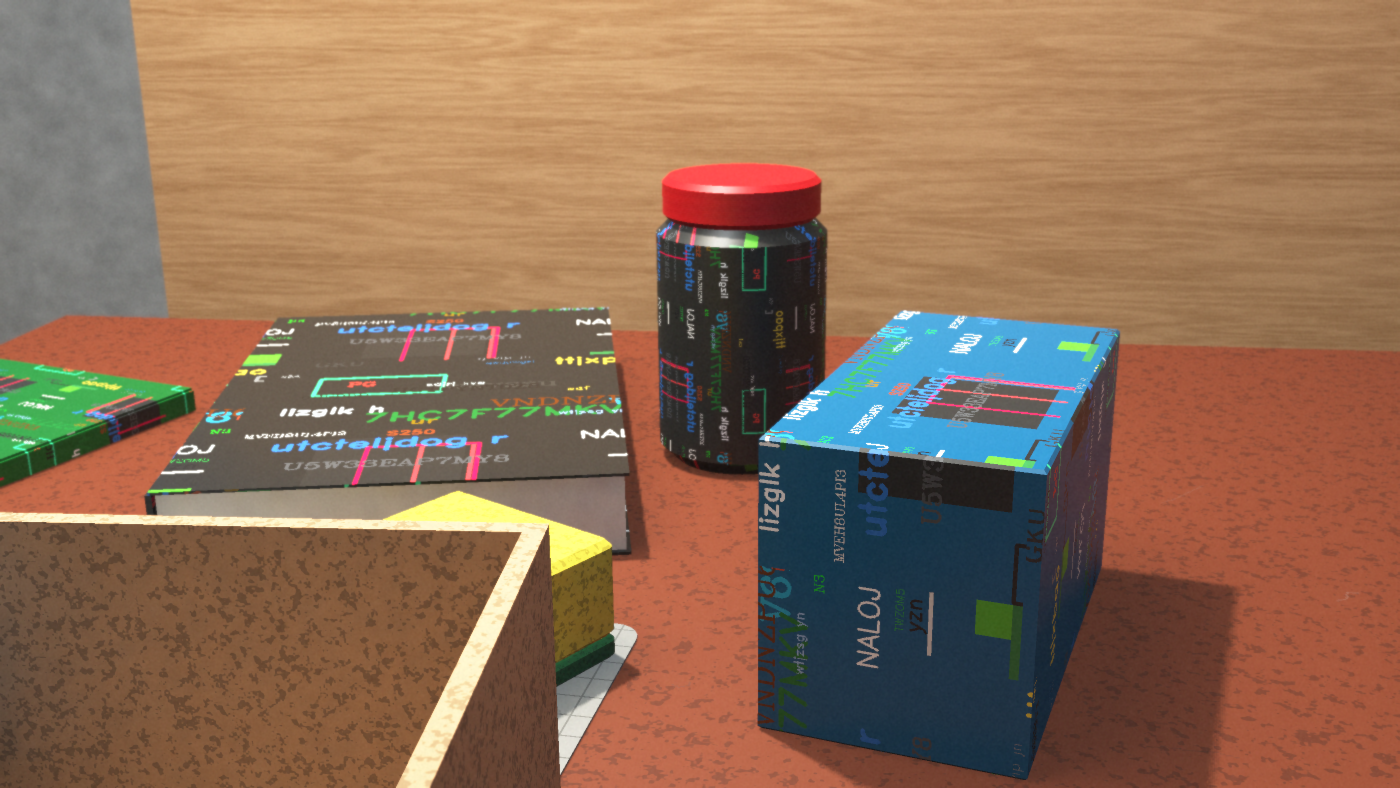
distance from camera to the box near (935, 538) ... 13 inches
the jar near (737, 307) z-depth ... 20 inches
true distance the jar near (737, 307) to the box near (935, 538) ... 7 inches
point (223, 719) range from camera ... 12 inches
